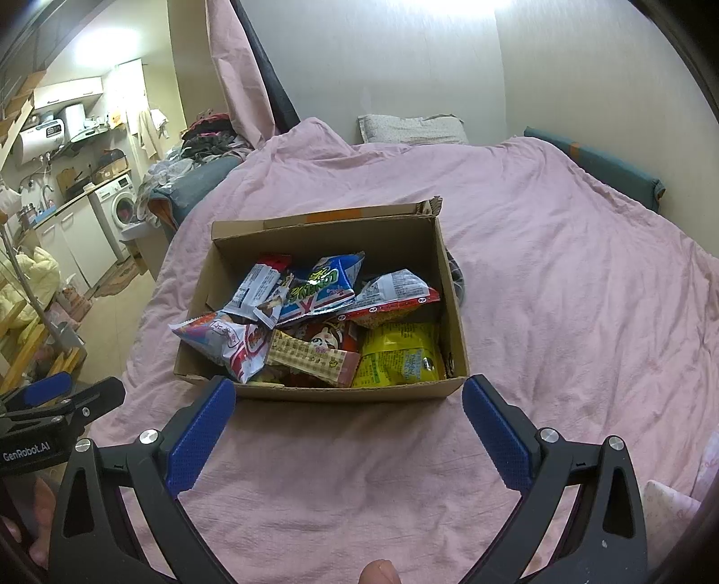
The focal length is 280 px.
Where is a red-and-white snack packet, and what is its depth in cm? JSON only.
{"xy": [388, 297], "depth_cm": 27.0}
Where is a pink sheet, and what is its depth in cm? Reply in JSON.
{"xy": [548, 246], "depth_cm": 43.9}
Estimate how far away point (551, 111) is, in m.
0.91
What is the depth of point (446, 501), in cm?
18.4
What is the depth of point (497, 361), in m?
0.29
